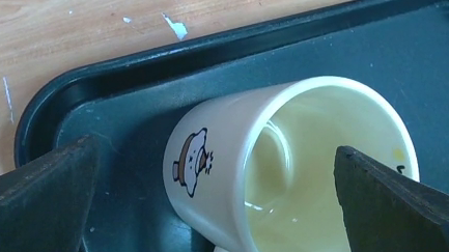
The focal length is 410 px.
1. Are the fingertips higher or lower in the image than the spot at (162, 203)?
Higher
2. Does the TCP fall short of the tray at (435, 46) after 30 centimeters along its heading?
No
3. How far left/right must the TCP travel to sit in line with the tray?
15.9 centimeters to the right
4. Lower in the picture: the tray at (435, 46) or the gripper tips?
The gripper tips
